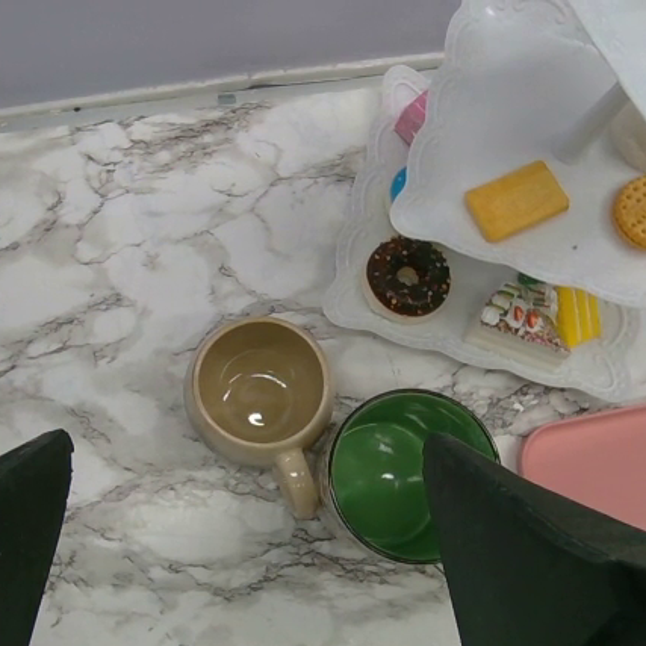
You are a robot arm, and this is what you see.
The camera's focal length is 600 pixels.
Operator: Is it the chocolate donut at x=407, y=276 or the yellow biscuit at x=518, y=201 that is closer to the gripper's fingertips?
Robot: the yellow biscuit
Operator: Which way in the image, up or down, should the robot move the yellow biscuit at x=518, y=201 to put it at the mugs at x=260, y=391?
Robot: down
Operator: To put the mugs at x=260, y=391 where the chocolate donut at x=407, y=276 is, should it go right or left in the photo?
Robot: right
